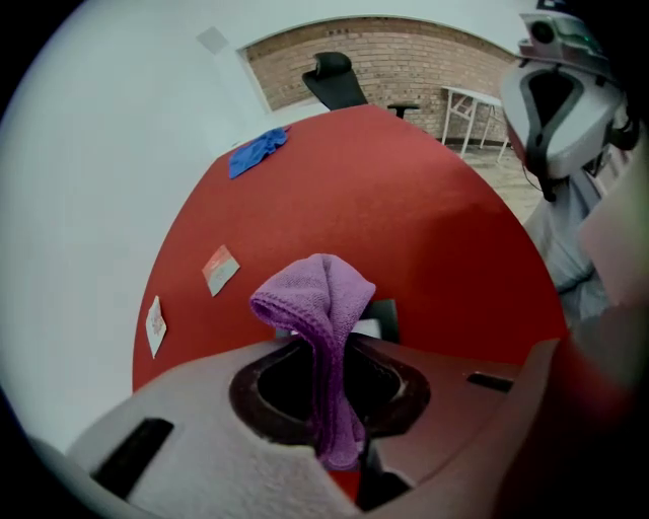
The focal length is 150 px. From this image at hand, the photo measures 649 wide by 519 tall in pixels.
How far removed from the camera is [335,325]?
0.313ft

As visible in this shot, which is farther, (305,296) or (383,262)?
(383,262)

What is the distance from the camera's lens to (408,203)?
19.3 centimetres

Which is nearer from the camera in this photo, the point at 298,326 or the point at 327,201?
the point at 298,326

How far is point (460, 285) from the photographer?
127 millimetres

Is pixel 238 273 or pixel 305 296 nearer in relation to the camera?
pixel 305 296

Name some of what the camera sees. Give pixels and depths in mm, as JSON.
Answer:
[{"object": "purple cloth", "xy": [316, 295], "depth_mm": 97}]

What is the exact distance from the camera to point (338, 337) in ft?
0.298

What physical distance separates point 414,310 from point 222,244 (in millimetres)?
304

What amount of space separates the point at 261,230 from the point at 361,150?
273 mm

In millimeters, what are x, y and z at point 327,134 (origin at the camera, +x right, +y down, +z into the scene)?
(8, -374, 385)

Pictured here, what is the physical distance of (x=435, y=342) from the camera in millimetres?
111

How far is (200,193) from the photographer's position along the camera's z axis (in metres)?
0.431

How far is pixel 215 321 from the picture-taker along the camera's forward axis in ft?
0.578

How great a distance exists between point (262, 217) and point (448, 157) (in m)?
0.384

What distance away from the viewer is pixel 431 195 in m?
0.190

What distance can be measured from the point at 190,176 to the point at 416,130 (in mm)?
824

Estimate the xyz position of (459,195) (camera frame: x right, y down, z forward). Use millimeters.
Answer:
(205, -97, 177)
